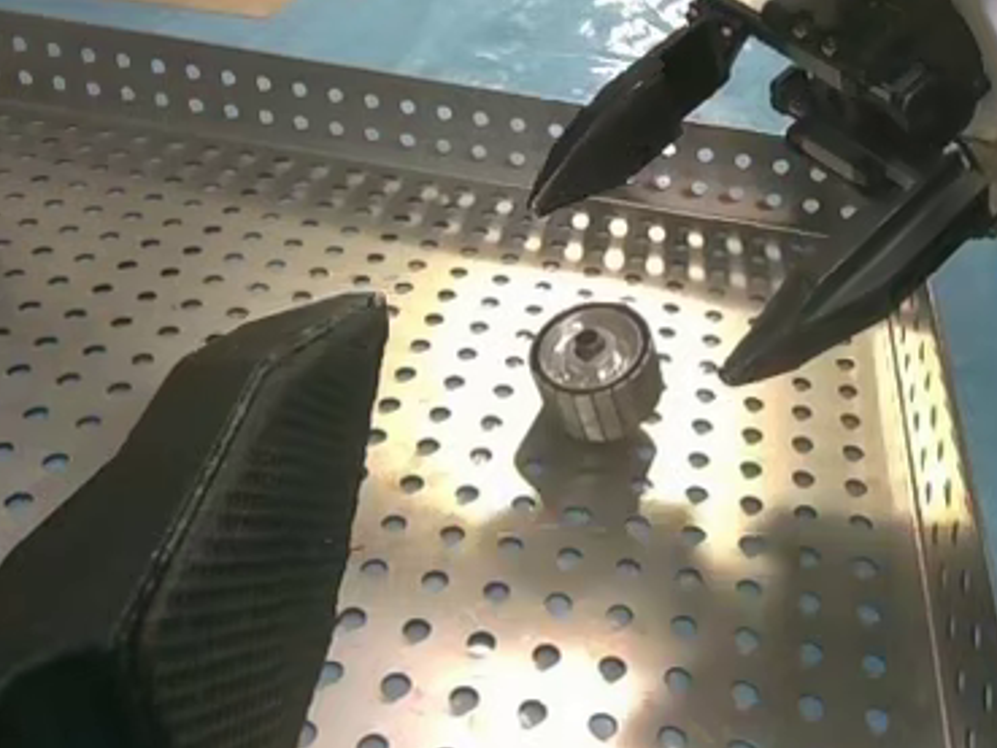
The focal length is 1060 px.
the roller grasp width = 3.4 cm
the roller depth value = 28.8 cm
